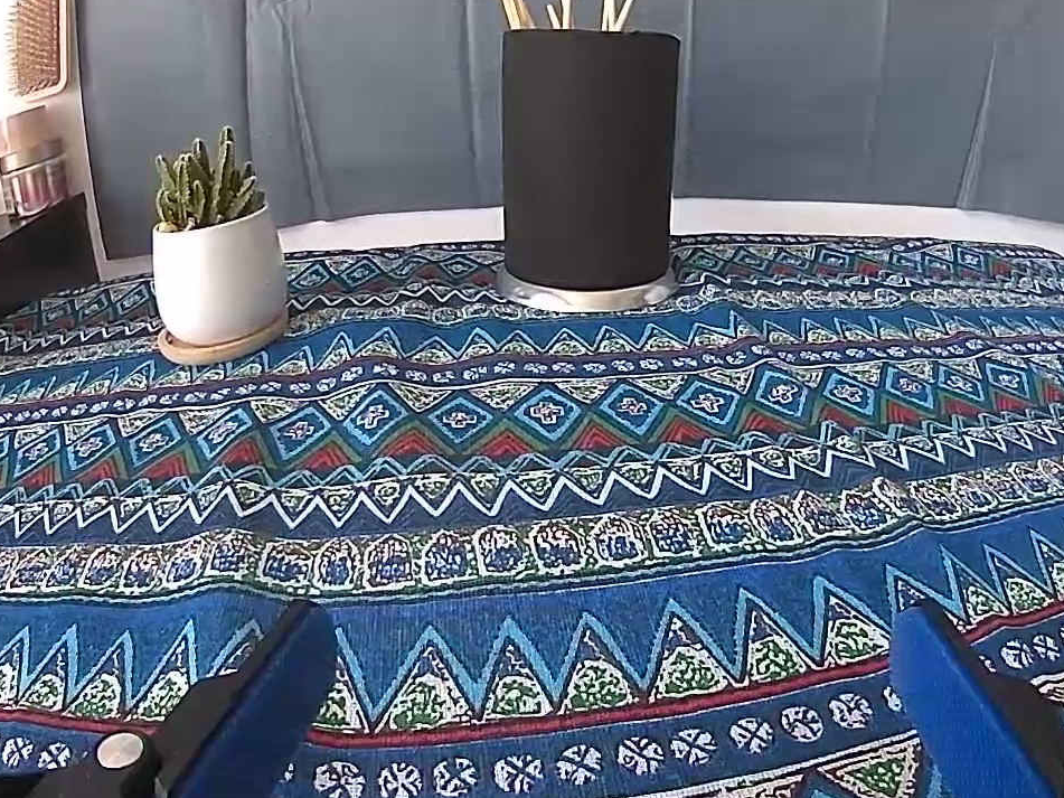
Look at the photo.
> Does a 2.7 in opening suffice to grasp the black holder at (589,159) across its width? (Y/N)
N
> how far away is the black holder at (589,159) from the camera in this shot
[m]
It's about 0.364 m away.
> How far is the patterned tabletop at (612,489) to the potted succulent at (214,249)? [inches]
They're about 9.5 in apart.
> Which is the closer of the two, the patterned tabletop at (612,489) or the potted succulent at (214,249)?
The patterned tabletop, I think.
